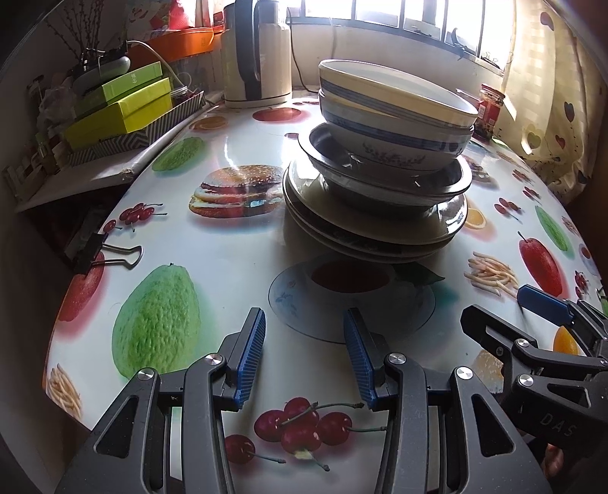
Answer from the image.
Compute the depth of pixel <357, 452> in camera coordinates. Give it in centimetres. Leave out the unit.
8.5
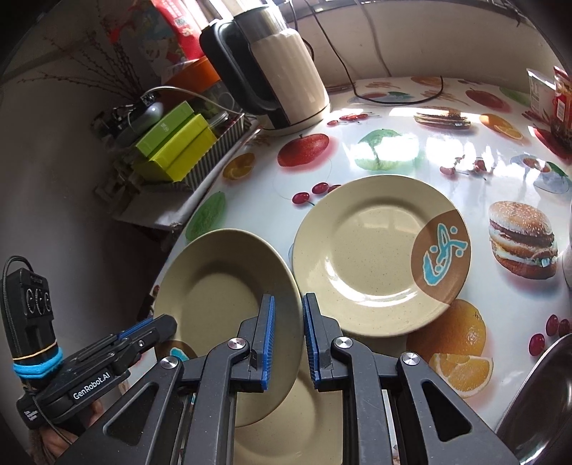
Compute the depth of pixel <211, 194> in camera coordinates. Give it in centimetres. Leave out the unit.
35.0
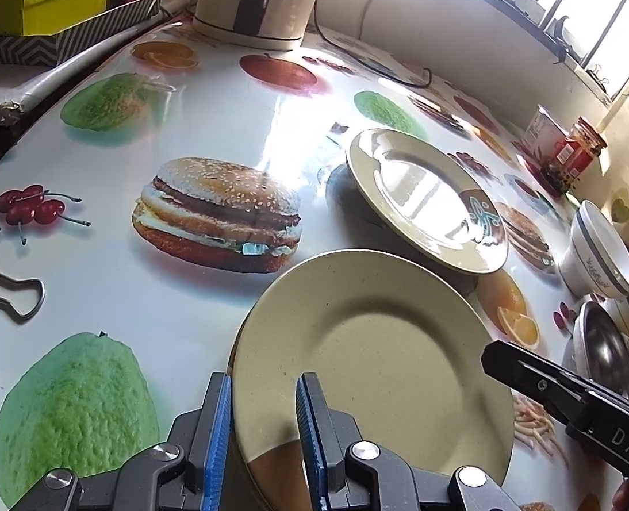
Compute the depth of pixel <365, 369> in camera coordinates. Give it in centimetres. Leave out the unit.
14.8
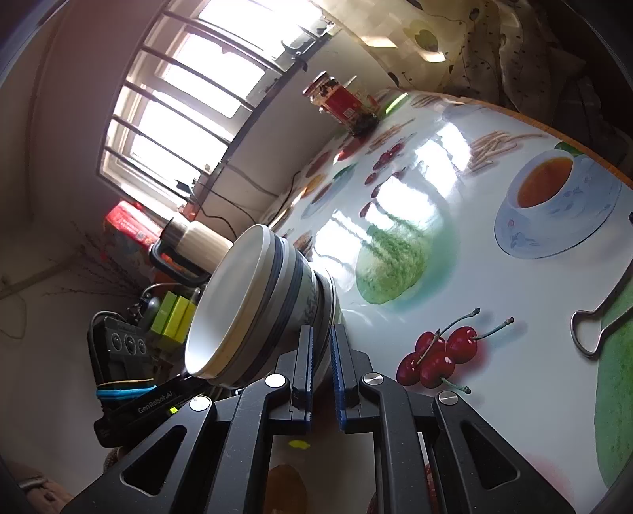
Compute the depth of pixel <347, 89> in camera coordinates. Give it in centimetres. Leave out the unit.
37.5
